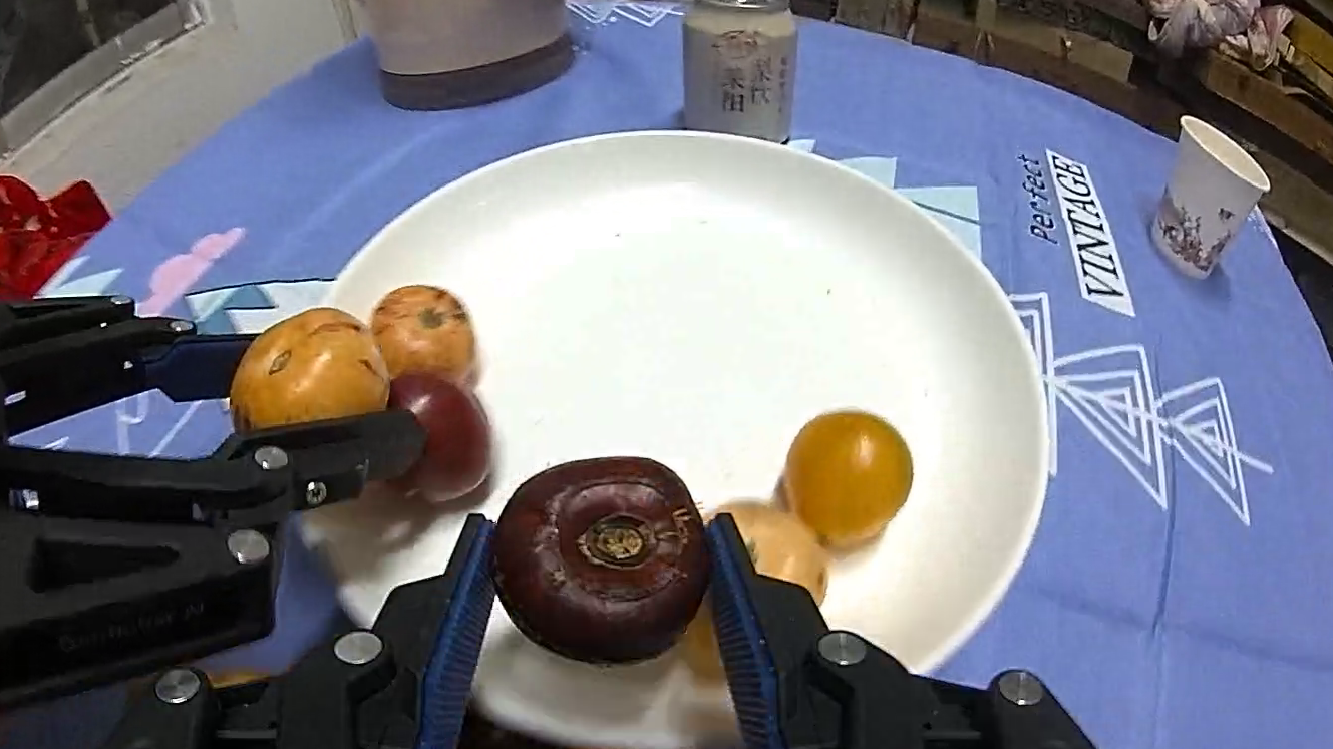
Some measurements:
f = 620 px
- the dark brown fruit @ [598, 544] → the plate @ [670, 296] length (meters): 0.155
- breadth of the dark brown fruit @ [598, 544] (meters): 0.039
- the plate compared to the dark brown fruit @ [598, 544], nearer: dark brown fruit
